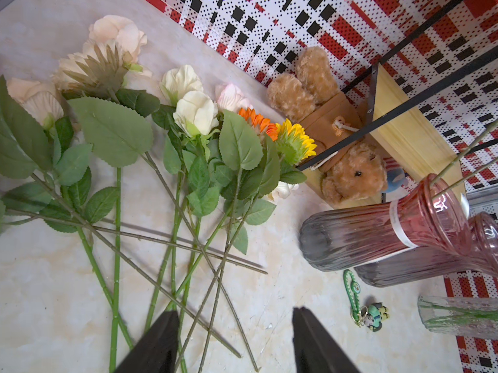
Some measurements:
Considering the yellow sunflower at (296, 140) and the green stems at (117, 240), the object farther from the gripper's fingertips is the yellow sunflower.
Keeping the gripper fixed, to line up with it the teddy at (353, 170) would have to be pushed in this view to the left.
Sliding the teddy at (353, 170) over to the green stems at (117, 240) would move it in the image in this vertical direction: down.
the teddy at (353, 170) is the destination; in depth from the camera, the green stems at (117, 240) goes farther
